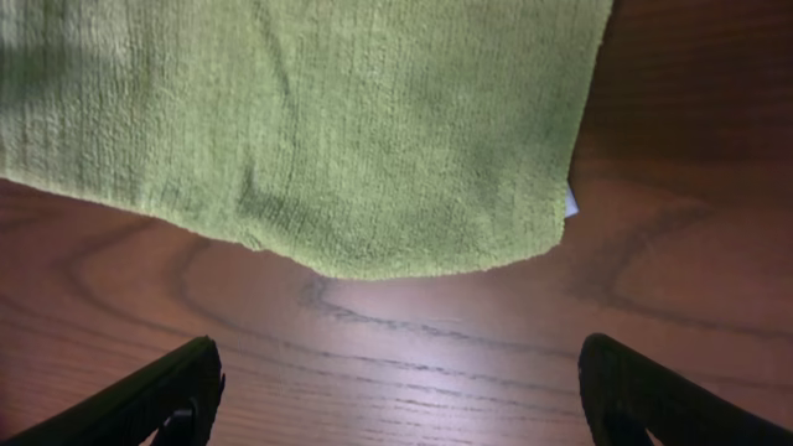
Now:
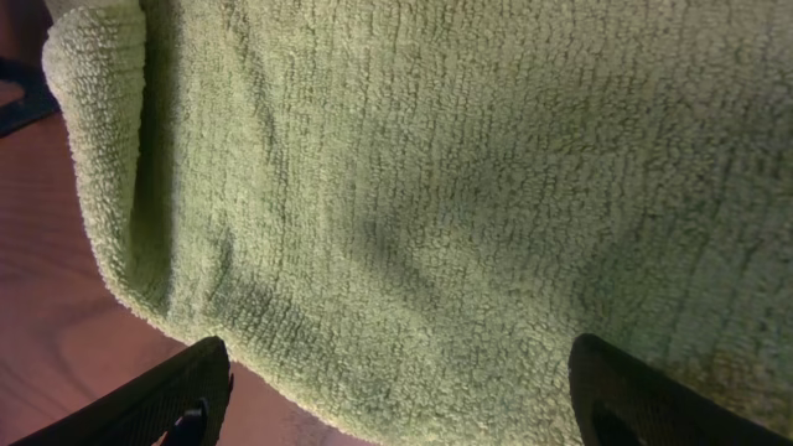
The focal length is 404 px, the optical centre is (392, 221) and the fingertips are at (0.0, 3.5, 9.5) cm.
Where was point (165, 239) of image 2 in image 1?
[198, 172]
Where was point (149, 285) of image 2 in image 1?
[187, 206]
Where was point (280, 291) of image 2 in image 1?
[291, 194]
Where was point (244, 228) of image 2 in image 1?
[263, 154]
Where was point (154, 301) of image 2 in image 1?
[193, 216]
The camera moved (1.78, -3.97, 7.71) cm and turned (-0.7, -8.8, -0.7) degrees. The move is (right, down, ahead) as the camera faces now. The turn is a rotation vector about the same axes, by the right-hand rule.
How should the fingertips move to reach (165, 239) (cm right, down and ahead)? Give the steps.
Match in image 1: (198, 172)
Lens distortion: small
Without the rotation = (198, 172) rotated by (0.7, 8.8, 0.7) degrees = (270, 168)
Parallax in x = 270 − 165 = 105 px
Pixels from centre = 270 − 392 = -122 px
Depth = (focal length × move right − pixels from centre × move ahead) / parallax = (404 × 1.78 − (-122) × 7.71) / 105 = (719.12 − (-940.62)) / 105 = 1659.74 / 105 = 15.8 cm
Right of the camera = (x − centre x) × depth / focal length = (165 − 392) × 15.8 / 404 = -8.9 cm
Down from the camera = (y − centre y) × depth / focal length = (239 − 221) × 15.8 / 404 = 0.7 cm
From the fingertips = (right, down, depth) − fingertips = (-8.9, 0.7, 15.8) − (0.0, 3.5, 9.5) = (-8.9, -2.8, 6.3) cm
Would closing now pinch that exact spot? no
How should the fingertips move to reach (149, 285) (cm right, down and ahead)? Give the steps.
Match in image 1: (187, 206)
Lens distortion: small
Without the rotation = (187, 206) rotated by (0.7, 8.8, 0.7) degrees = (260, 200)
Parallax in x = 260 − 149 = 111 px
Pixels from centre = 260 − 392 = -132 px
Depth = (focal length × move right − pixels from centre × move ahead) / parallax = (404 × 1.78 − (-132) × 7.71) / 111 = (719.12 − (-1017.72)) / 111 = 1736.84 / 111 = 15.6 cm
Right of the camera ≈ -9.5 cm
Down from the camera ≈ 2.5 cm
From the fingertips = (right, down, depth) − fingertips = (-9.5, 2.5, 15.6) − (0.0, 3.5, 9.5) = (-9.5, -1.0, 6.1) cm
Would closing now pinch that exact spot? no
